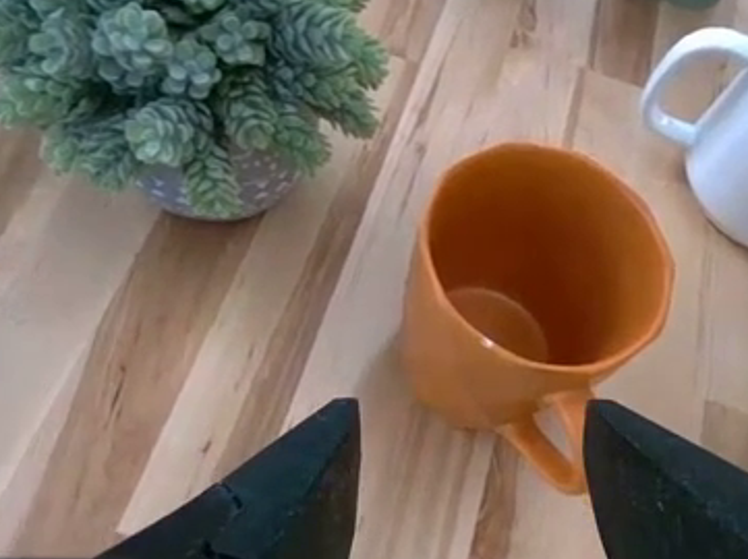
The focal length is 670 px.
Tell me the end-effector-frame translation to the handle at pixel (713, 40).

right by 0.126 m; up by 0.069 m; forward by 0.242 m

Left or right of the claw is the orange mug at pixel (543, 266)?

right

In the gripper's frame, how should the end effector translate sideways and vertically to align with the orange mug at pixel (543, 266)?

right by 0.042 m; down by 0.024 m

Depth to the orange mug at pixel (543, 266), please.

approx. 0.289 m

